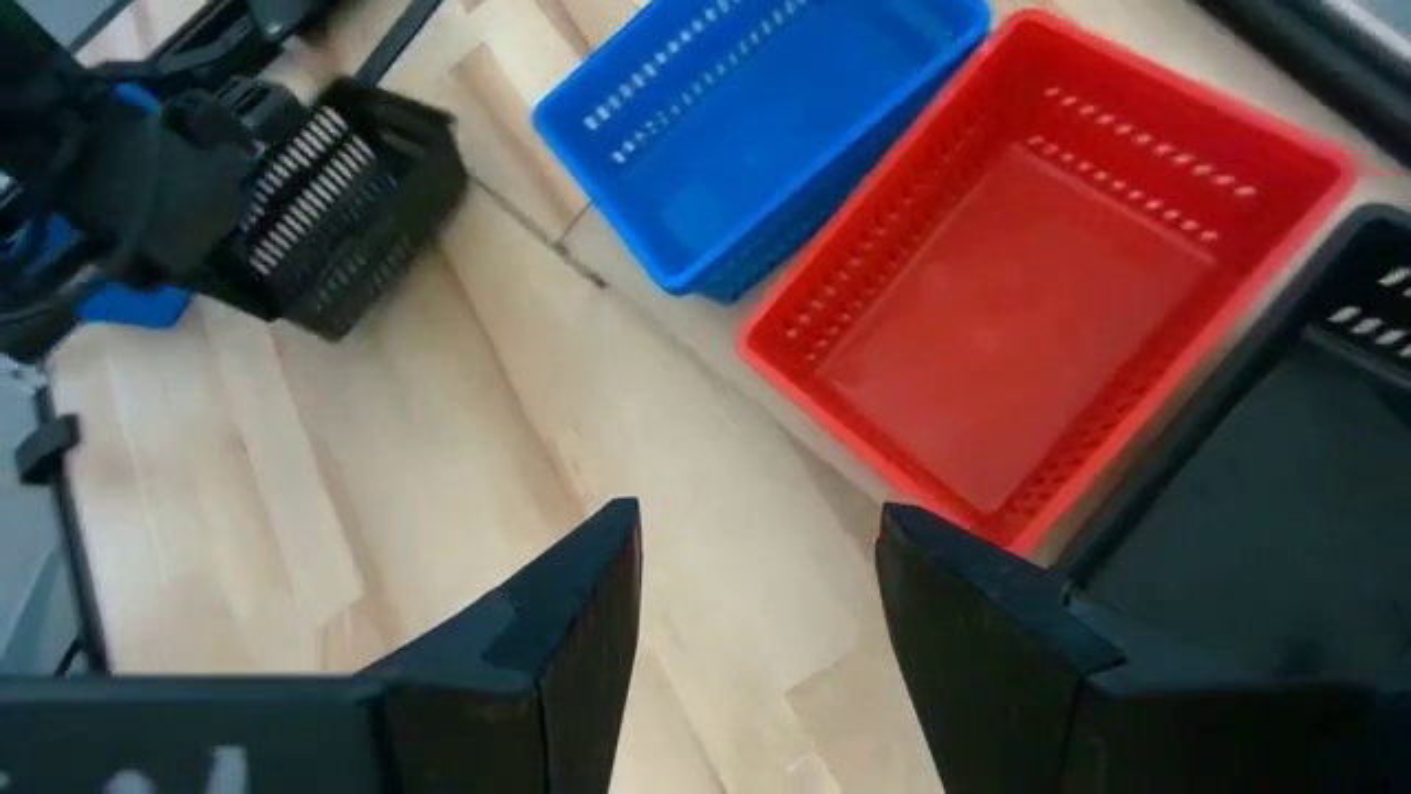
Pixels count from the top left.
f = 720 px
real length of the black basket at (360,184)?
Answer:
It measures roughly 13.8 cm.
